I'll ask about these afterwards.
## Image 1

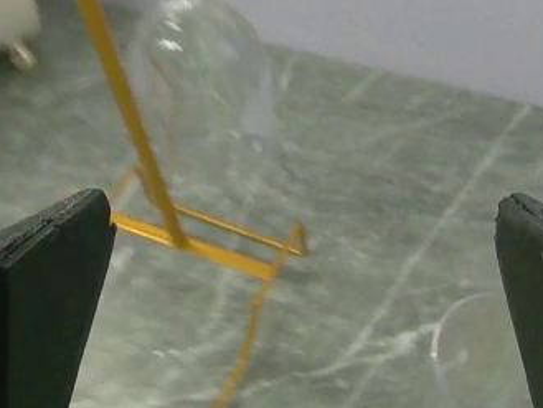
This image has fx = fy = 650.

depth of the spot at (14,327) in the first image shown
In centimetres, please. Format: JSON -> {"answer_cm": 11.2}
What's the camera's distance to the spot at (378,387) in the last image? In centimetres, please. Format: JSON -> {"answer_cm": 45.3}
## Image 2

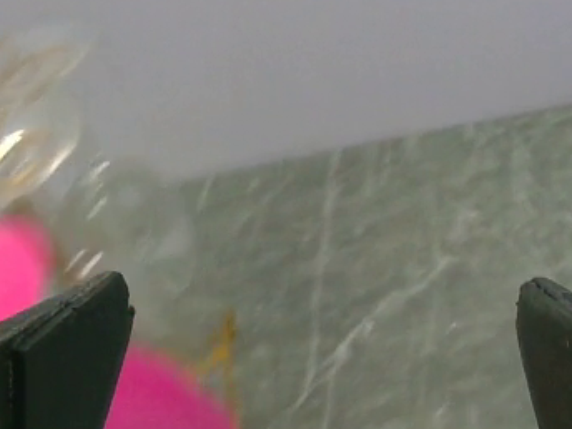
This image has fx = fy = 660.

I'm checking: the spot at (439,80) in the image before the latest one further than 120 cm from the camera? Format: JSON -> {"answer": false}
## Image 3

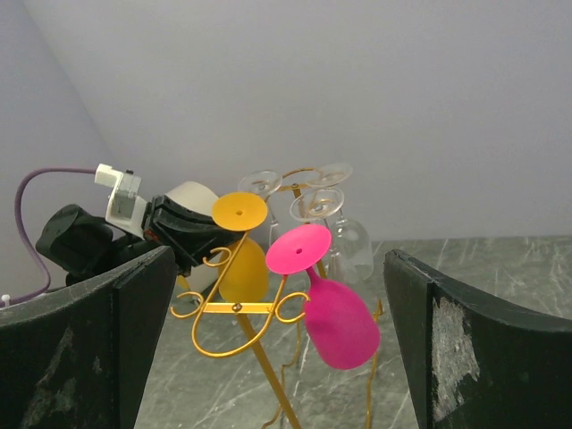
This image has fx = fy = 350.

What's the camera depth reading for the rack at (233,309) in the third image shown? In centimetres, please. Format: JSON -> {"answer_cm": 33.7}
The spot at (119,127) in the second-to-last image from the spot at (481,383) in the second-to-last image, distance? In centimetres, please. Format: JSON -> {"answer_cm": 46.0}
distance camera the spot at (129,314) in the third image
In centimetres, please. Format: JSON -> {"answer_cm": 10.9}
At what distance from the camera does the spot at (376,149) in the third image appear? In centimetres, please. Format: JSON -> {"answer_cm": 74.3}
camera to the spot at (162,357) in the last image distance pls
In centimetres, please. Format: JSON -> {"answer_cm": 74.2}
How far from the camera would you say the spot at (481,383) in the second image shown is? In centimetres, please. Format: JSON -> {"answer_cm": 54.7}
